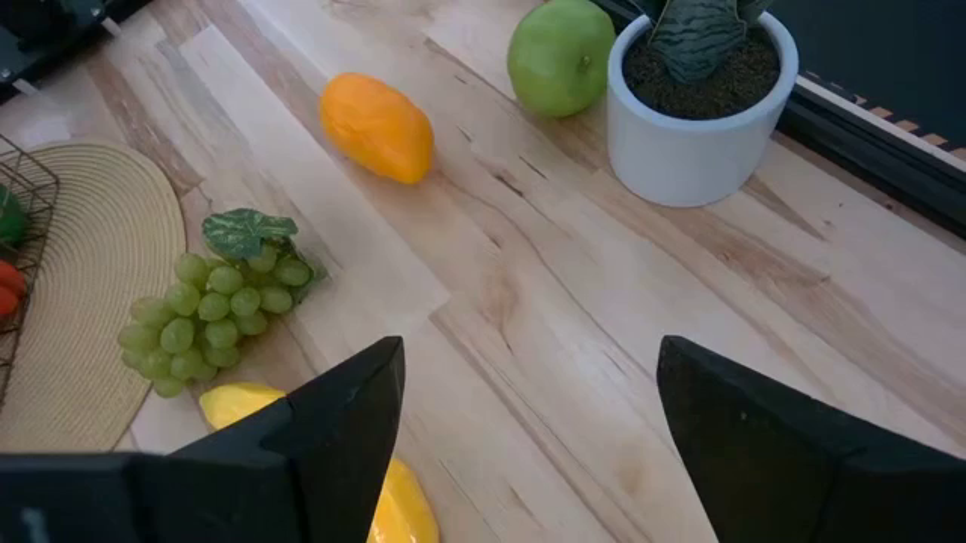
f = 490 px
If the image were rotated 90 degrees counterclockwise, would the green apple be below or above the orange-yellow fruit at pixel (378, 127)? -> above
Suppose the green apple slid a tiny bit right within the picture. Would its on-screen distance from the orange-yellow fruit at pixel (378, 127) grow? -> yes
